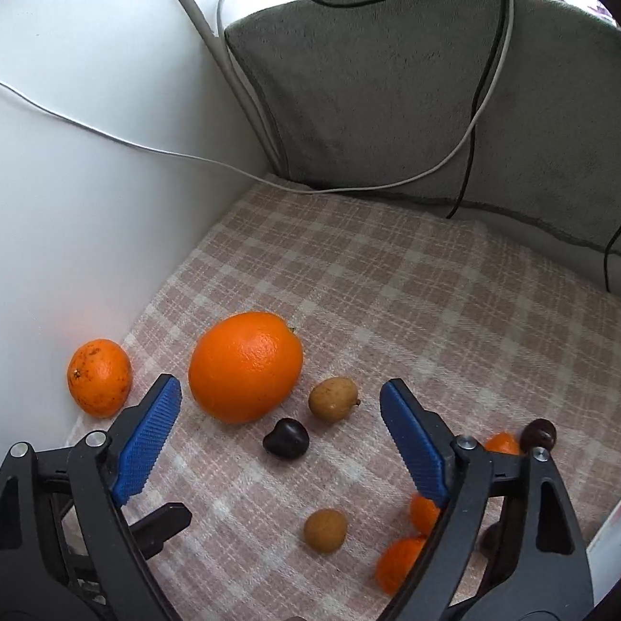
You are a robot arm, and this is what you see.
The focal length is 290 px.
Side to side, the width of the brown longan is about 0.031 m.
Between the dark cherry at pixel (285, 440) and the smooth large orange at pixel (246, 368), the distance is 0.049 m.
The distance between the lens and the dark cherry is 0.158 m.
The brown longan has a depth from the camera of 0.157 m.
